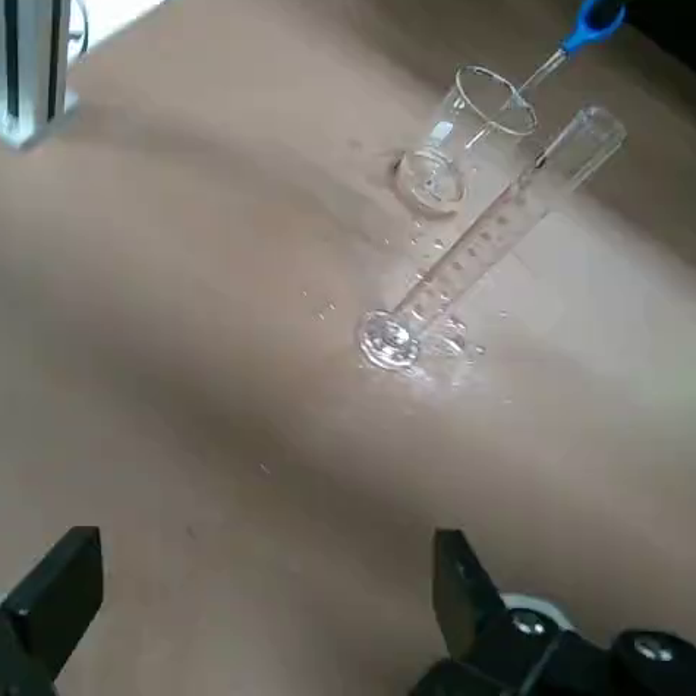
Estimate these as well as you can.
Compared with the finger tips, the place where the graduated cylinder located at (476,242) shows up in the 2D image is higher.
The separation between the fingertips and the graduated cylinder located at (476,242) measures 0.316 meters.
